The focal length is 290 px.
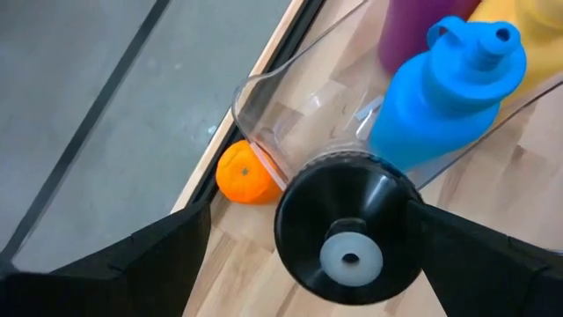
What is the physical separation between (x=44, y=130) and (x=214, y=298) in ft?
5.771

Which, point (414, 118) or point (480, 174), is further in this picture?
point (480, 174)

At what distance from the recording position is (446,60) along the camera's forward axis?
15.1cm

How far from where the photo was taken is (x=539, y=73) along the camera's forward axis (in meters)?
0.191

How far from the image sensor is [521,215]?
29.1 centimetres

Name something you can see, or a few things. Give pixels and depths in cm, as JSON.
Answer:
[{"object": "black cap", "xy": [349, 235], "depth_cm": 10.4}, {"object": "small orange", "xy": [244, 173], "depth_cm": 29.5}]

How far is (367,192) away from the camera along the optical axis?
0.116 m

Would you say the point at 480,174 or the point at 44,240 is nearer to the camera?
the point at 480,174

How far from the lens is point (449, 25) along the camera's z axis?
15.0 centimetres

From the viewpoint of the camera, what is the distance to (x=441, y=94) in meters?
0.160

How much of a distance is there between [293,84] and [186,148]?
1072 mm

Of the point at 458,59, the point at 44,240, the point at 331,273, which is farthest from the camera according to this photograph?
the point at 44,240

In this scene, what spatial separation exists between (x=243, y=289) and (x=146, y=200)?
1157mm

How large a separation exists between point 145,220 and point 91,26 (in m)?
1.145

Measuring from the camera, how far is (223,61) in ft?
4.461

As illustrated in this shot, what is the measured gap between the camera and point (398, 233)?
4.43 inches

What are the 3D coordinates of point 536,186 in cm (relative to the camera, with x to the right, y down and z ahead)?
(26.2, 2.6, 29.3)

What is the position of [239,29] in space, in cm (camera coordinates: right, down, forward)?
(-21.5, -63.7, 137.1)
